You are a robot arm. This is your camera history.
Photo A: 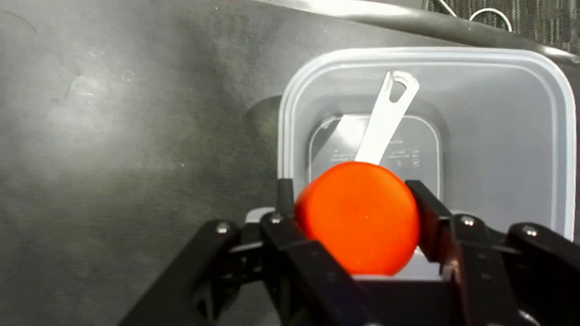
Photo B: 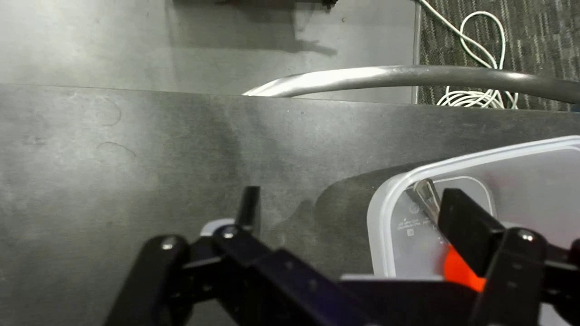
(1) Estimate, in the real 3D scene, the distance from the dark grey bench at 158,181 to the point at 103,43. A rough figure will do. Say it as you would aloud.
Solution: One thousand fourteen millimetres.
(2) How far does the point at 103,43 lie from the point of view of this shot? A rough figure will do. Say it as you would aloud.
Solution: One thousand sixty-four millimetres.
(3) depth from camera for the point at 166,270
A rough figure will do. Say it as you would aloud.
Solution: Ninety-three millimetres.
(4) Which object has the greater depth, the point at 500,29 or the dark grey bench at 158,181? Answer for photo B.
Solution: The point at 500,29.
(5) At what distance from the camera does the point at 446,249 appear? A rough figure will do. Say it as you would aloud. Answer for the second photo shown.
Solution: Three hundred six millimetres.
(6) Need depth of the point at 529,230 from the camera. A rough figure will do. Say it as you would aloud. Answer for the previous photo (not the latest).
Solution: One hundred fifteen millimetres.
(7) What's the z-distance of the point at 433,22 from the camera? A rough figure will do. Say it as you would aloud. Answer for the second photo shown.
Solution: One thousand two hundred five millimetres.
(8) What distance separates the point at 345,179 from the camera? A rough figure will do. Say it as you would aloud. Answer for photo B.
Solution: Two hundred ninety-one millimetres.
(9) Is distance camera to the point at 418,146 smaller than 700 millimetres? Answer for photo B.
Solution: Yes.
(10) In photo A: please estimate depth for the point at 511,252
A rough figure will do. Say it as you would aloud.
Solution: One hundred thirteen millimetres.
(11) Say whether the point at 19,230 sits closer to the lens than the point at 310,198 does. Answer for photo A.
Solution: No.
